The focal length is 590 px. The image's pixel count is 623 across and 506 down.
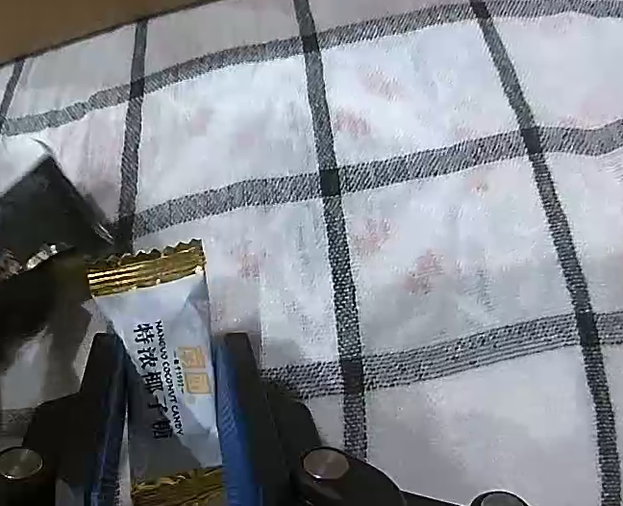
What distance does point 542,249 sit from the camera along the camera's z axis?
0.484ft

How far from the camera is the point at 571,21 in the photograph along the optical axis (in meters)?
0.175

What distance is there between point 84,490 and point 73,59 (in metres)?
0.179

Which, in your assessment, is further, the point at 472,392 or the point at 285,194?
the point at 285,194

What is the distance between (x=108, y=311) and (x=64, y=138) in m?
0.096

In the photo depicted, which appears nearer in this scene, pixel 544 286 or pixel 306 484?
pixel 306 484

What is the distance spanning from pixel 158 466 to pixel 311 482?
4.6 cm

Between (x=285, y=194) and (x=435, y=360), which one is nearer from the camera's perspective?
(x=435, y=360)

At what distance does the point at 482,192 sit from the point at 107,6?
0.475 feet

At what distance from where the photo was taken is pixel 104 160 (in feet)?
0.591

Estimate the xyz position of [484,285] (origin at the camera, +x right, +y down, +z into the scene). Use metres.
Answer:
(0.044, 0.009, 0.146)

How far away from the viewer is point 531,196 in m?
0.154

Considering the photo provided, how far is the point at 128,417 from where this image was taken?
11.3 cm

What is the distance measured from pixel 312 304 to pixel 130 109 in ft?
0.307

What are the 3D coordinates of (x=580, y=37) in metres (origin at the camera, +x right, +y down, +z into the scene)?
(0.092, -0.066, 0.172)

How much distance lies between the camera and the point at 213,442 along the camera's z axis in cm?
11.7

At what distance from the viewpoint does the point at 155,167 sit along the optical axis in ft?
0.577

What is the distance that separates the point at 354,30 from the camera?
0.613ft

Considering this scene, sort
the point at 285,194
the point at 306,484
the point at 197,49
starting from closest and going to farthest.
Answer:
the point at 306,484 → the point at 285,194 → the point at 197,49

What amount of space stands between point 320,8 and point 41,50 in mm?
111

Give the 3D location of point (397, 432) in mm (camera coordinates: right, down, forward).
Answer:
(21, 42, 134)

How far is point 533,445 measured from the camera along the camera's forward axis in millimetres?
128

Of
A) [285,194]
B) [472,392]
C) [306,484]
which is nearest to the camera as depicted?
[306,484]
